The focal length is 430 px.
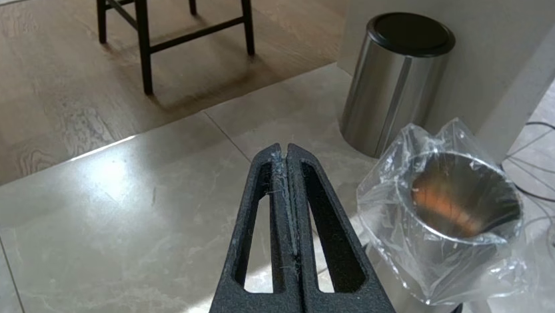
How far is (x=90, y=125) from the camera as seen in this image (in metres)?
1.25

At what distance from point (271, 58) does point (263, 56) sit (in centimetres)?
3.3

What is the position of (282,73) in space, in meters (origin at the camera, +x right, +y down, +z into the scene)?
(0.014, -0.283, 1.522)

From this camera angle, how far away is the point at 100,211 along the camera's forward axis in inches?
39.87

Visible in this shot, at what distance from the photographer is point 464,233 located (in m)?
0.80

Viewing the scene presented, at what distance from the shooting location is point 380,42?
1035 mm

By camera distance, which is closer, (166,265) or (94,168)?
(166,265)

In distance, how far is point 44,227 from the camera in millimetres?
962

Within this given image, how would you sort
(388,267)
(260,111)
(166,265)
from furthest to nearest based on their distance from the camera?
(260,111) → (166,265) → (388,267)

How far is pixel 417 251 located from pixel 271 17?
1.39m

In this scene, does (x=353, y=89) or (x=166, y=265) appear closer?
(x=166, y=265)

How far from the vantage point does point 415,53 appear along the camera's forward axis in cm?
100.5

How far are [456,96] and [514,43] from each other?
0.20 metres

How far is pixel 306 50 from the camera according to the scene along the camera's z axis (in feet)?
5.43

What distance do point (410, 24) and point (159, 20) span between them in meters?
1.08

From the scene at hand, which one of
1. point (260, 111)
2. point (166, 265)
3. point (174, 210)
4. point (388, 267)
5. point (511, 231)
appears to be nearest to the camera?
point (511, 231)

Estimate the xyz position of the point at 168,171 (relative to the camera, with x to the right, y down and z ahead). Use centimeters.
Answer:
(-28.9, 4.0, 113.0)

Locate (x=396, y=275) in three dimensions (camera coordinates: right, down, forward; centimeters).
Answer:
(21.3, 21.6, 78.7)

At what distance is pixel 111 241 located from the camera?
951 millimetres

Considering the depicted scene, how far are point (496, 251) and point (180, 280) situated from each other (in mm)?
594

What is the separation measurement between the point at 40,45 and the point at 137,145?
28.25 inches

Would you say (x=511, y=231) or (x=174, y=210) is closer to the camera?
(x=511, y=231)

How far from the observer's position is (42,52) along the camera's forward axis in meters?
1.53
